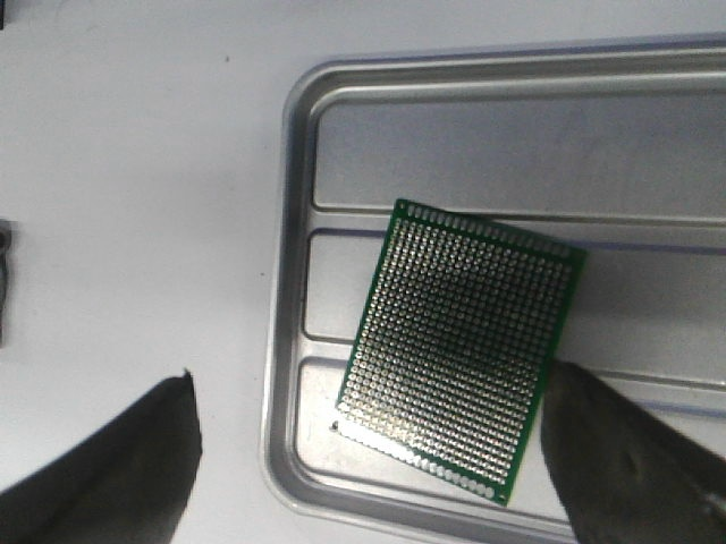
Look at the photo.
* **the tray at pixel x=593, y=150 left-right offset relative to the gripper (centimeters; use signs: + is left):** -6.6
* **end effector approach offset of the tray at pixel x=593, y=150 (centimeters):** 7.1
